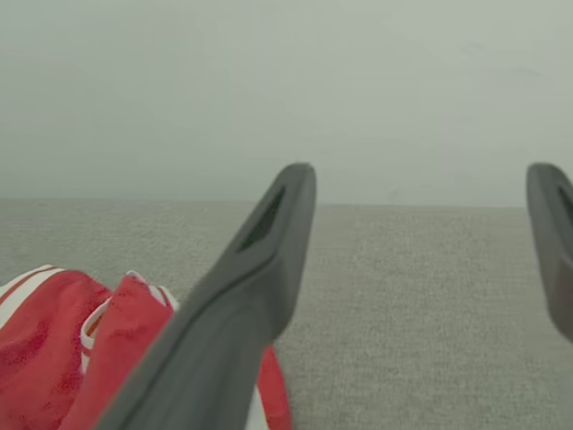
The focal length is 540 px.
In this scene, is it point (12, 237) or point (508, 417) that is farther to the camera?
point (12, 237)

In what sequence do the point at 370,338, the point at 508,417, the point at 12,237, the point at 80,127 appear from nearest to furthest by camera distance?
the point at 508,417 < the point at 370,338 < the point at 12,237 < the point at 80,127

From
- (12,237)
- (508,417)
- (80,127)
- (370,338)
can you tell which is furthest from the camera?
(80,127)

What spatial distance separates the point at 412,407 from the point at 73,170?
0.60 meters

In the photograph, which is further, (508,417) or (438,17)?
(438,17)

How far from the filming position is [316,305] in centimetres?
34.2

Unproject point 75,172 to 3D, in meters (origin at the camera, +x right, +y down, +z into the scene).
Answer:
(-0.259, -0.057, 0.748)

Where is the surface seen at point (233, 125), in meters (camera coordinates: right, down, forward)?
(-0.061, -0.107, 0.663)

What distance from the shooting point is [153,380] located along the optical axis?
74 mm

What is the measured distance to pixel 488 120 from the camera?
585 mm

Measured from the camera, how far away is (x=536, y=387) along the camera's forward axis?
0.867 feet

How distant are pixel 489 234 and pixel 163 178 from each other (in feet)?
1.48

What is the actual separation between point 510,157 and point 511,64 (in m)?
0.12

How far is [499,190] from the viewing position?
0.62 meters

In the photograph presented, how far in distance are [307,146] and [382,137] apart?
0.303ft

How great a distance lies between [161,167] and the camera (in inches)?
28.13

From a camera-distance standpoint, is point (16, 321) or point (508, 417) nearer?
point (508, 417)

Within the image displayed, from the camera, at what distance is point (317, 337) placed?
12.50 inches

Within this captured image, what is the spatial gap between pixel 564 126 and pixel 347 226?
1.047 ft

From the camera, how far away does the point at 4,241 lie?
1.511 ft

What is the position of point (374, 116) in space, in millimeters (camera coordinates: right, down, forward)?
(100, -114, 616)

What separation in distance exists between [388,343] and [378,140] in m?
0.37

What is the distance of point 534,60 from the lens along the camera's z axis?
0.54 metres
